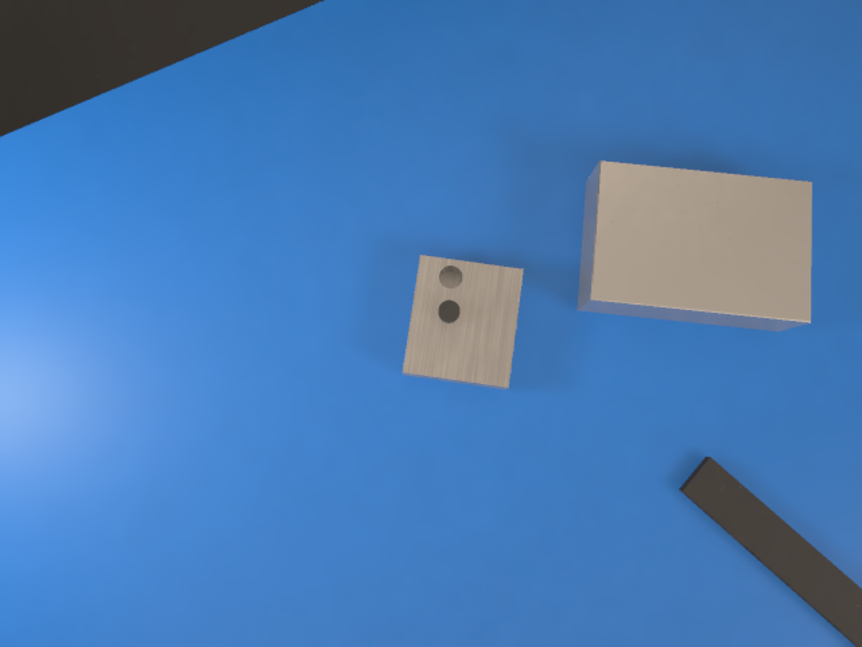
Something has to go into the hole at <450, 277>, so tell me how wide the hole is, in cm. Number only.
1.7
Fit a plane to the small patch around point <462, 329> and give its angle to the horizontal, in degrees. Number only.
0
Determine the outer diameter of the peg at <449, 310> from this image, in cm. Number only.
1.5
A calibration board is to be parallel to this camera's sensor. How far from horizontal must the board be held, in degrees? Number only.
9
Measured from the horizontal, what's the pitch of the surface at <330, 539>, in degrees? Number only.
0
